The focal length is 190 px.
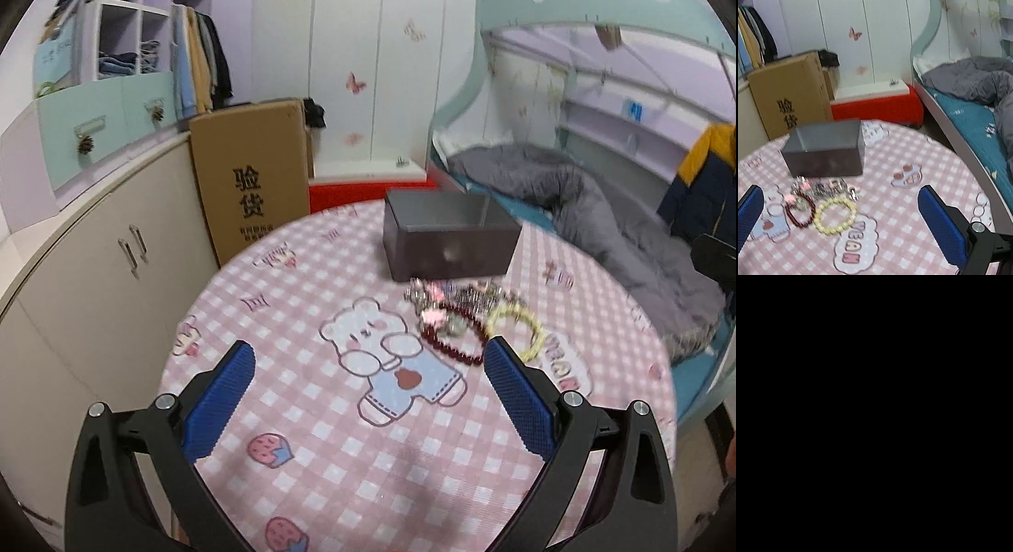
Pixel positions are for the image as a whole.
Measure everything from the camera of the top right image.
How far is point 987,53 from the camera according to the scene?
1691 millimetres

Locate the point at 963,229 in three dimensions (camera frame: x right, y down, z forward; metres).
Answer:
(0.041, 0.040, 0.072)

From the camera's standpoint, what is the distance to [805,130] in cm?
39.4

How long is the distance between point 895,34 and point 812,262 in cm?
178.6

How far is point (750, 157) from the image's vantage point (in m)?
0.424

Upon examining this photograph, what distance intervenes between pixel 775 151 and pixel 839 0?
155.5 cm

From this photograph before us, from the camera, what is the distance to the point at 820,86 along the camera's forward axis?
1.214 meters

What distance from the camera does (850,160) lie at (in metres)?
0.325

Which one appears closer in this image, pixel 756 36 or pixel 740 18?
pixel 740 18

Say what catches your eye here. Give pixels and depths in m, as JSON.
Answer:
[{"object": "dark box", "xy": [824, 151], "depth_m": 0.314}]

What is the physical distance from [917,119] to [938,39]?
0.803m

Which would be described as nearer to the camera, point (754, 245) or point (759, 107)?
point (754, 245)

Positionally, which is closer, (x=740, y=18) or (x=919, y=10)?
(x=740, y=18)

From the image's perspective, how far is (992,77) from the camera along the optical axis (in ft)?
3.191

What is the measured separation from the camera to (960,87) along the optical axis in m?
1.210

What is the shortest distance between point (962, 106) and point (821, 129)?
101.5 centimetres

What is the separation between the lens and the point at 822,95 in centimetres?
124.6

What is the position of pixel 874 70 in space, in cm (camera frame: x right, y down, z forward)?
(0.2, -63.5, 175.7)
